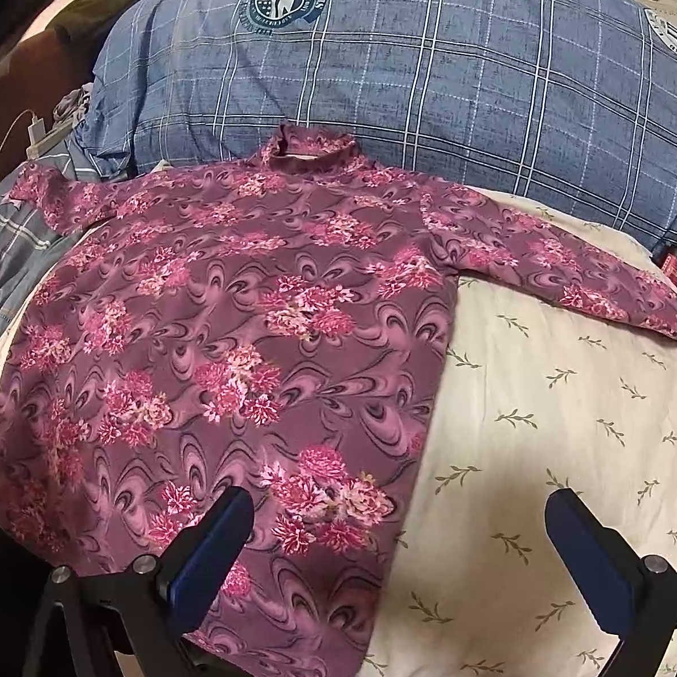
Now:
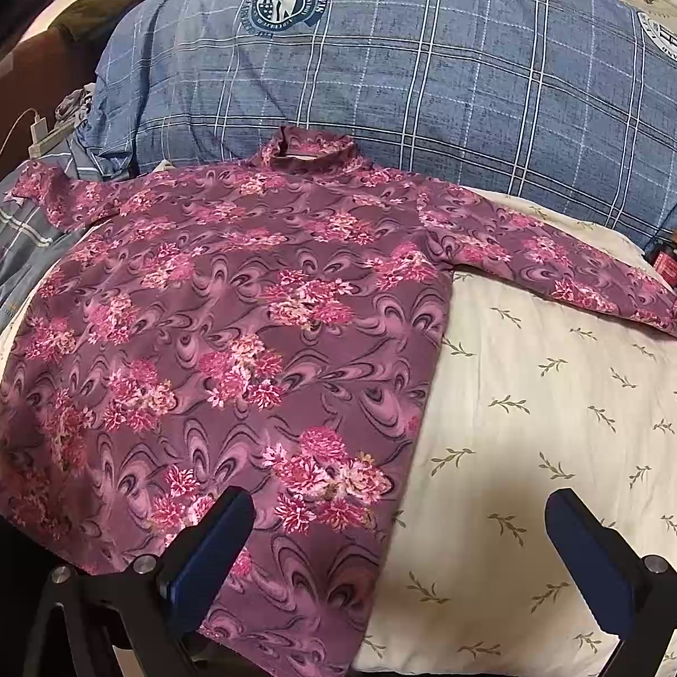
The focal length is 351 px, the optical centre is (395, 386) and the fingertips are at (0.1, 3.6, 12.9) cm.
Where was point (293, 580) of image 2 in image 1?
[293, 601]
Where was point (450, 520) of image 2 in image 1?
[454, 540]
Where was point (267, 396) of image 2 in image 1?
[264, 411]
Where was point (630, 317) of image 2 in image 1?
[640, 324]
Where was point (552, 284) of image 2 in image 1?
[560, 291]
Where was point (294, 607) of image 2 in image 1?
[294, 627]
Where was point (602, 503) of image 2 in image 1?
[609, 519]
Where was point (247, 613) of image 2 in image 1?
[247, 631]
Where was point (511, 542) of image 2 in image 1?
[515, 561]
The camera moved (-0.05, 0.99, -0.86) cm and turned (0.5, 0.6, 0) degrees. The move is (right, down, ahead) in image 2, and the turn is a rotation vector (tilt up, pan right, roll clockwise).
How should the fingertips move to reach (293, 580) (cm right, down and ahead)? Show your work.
Same point in image 1: (293, 601)
Lens distortion: too large to triangulate
Estimated depth ~ 15.2 cm
Right of the camera ~ -5.1 cm
Down from the camera ~ 9.8 cm
Offset = (right, down, depth) - fingertips = (-5.1, 9.8, 15.2) - (0.1, 3.6, 12.9) = (-5.2, 6.2, 2.3) cm
If I closed now, would that point be between the fingertips? no
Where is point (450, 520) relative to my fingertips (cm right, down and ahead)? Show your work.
Same point in image 1: (454, 540)
Lens distortion: too large to triangulate
Estimated depth ~ 17.8 cm
Right of the camera ~ 3.0 cm
Down from the camera ~ 7.2 cm
Offset = (right, down, depth) - fingertips = (3.0, 7.2, 17.8) - (0.1, 3.6, 12.9) = (2.9, 3.6, 4.9) cm
If I closed now, would that point be between the fingertips? no
